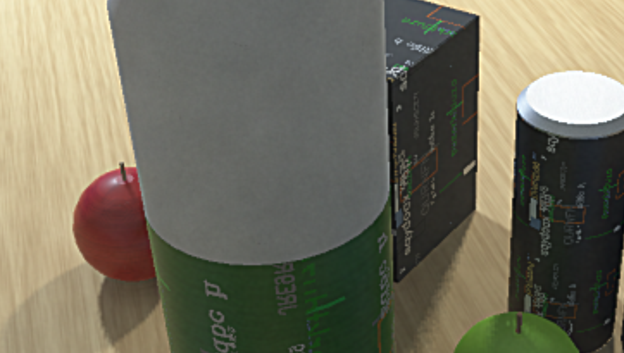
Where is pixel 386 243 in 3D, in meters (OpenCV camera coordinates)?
(0.027, 0.024, 0.412)

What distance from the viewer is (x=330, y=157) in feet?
1.192

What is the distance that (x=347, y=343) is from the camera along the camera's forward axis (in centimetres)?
40.9

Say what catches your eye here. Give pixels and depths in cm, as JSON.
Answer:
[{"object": "can", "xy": [571, 202], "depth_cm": 49.4}]

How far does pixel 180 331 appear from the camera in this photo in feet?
1.365

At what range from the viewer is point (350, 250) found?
389 millimetres

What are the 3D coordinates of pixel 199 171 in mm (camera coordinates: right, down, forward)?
(-35, -2, 362)

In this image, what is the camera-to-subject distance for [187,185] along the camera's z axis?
0.368 metres

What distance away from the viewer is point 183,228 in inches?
14.96

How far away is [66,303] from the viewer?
612 millimetres

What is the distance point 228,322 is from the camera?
396mm
